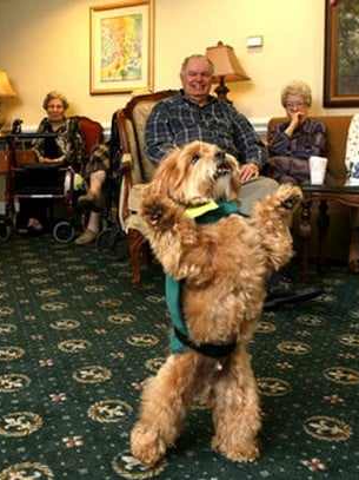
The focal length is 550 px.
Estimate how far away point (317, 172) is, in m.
3.02
